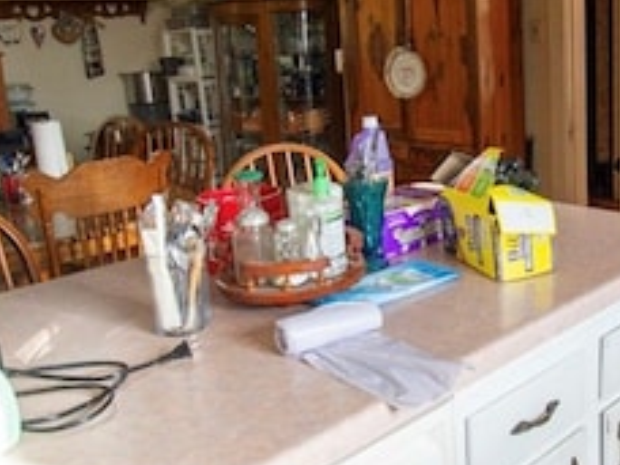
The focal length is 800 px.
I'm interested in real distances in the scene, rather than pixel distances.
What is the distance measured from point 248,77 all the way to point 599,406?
345 centimetres

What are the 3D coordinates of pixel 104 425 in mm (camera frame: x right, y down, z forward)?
(-253, 247, 1149)

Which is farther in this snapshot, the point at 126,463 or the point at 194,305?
the point at 194,305

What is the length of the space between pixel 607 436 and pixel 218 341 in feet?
2.56

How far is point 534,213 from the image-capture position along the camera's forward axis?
1.46m

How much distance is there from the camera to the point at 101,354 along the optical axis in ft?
4.58

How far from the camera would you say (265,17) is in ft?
14.0

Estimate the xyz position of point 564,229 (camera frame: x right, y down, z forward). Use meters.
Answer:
(0.58, 0.00, 1.77)

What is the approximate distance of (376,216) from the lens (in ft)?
5.50

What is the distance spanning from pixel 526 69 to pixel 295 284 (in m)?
2.25

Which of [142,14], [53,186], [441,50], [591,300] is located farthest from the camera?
[142,14]

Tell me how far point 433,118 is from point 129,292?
6.39ft

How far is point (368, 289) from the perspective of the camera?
4.90 ft

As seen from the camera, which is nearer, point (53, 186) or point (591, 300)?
point (591, 300)

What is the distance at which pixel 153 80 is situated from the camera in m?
5.45

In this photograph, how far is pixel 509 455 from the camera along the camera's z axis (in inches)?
52.7

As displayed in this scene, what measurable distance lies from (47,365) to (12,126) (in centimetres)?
398

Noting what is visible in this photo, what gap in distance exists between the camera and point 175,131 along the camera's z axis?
155 inches

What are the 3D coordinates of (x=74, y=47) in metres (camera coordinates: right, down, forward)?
(-1.42, -1.18, 5.37)

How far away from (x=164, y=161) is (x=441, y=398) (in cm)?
185

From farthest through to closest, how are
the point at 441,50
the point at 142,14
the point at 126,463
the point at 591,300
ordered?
the point at 142,14, the point at 441,50, the point at 591,300, the point at 126,463

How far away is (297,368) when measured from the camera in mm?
1242
